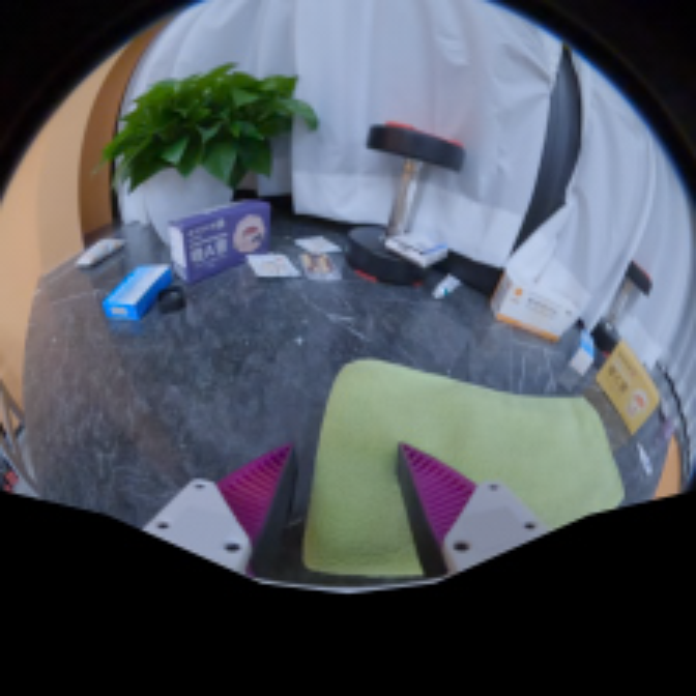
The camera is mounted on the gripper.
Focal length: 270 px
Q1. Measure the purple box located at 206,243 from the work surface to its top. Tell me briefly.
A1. Its top is 9.3 centimetres up.

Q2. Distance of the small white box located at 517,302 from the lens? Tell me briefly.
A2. 39.9 centimetres.

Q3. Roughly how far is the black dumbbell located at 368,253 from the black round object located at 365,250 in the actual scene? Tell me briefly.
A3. Around 0.8 centimetres.

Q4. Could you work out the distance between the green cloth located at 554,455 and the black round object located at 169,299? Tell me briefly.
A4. Approximately 51.4 centimetres.

